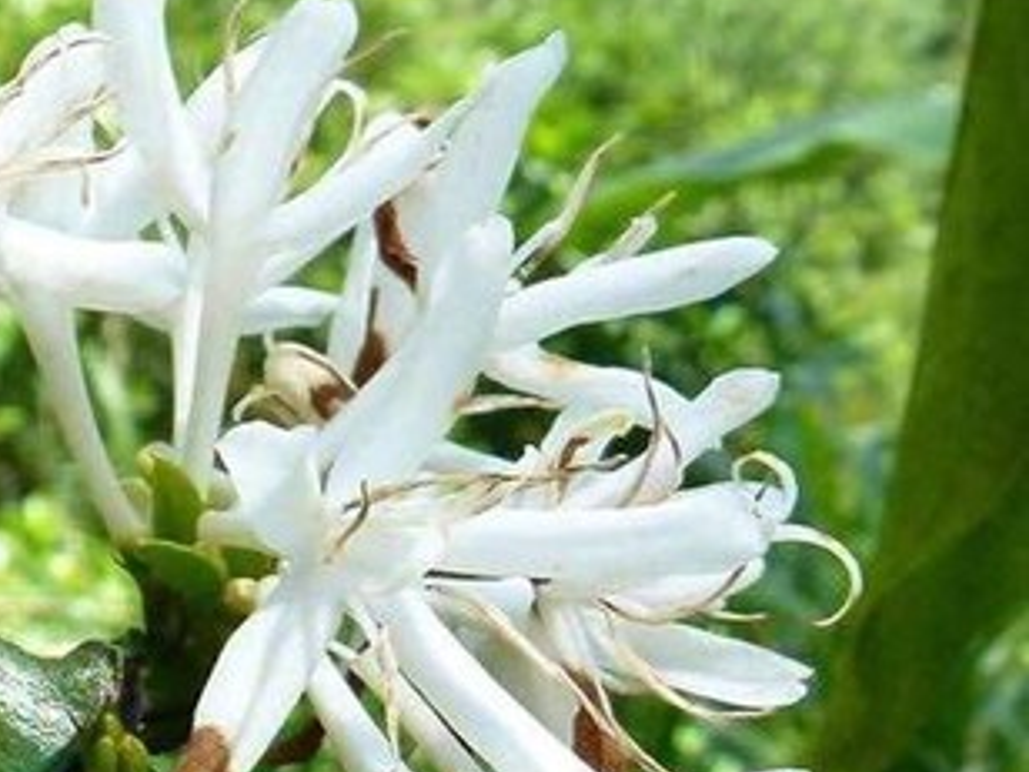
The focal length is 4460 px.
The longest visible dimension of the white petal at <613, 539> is 0.015 m.
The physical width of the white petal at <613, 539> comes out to 0.004 m.
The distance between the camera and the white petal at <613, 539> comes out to 0.204 m.
